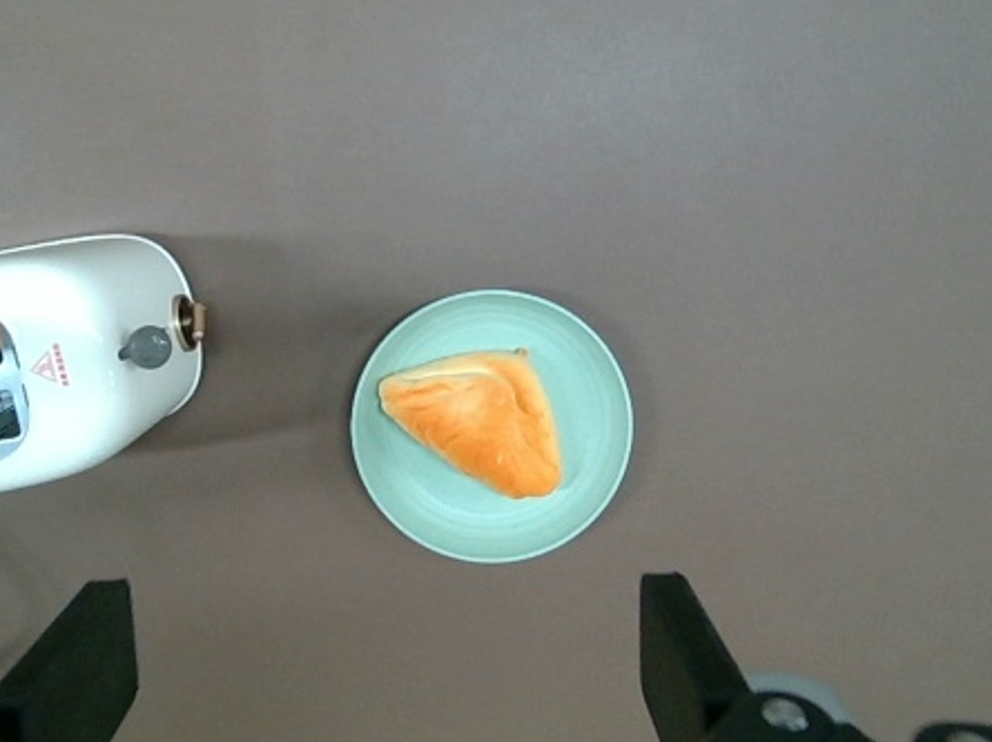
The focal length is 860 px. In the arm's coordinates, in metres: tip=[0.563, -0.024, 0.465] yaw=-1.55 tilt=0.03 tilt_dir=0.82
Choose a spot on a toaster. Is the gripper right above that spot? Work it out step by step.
Toaster: at (90, 359)
Where the gripper would land: (451, 276)
Gap right in the image ≈ -0.194 m
Gap up in the image ≈ -0.024 m
Image right, in the arm's axes = (cos(yaw), sin(yaw)) = (cos(-1.55), sin(-1.55)) = (0.021, -1.000)
Image up, in the arm's axes = (-sin(yaw), cos(yaw)) = (1.000, 0.021)
Move = gap right × image right + gap up × image up = -0.194 × (0.021, -1.000) + (-0.024) × (1.000, 0.021) = (-0.028, 0.193) m
Target = tip + move = (0.563, -0.024) + (-0.028, 0.193) = (0.535, 0.169) m
Length of the move = √((-0.028)² + 0.193²) = 0.195 m
Lined up (within 0.02 m)? 0.195 ≥ 0.02, so no
